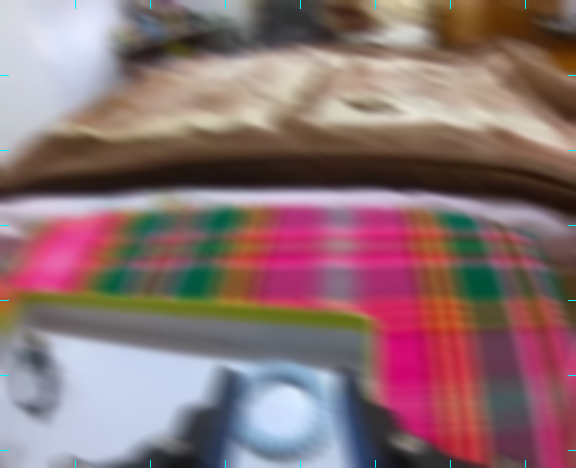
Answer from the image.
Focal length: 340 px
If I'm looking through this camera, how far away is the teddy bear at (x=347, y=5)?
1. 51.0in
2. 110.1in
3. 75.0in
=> 3.
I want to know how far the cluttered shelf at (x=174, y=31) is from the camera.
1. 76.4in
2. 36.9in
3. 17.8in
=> 1.
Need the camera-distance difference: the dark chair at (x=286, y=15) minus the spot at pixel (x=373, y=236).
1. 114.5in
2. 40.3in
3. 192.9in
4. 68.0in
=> 4.
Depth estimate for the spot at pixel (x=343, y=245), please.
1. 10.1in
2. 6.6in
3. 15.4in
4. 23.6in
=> 1.
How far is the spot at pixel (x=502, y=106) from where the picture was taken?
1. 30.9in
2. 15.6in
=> 1.
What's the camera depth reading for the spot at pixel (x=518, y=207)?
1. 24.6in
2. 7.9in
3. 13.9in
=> 3.
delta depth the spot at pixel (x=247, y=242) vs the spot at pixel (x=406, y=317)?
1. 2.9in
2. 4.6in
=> 1.
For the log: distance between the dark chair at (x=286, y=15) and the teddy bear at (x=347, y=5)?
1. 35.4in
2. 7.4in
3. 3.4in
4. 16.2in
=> 4.
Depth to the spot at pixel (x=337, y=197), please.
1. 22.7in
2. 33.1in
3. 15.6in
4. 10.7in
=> 3.
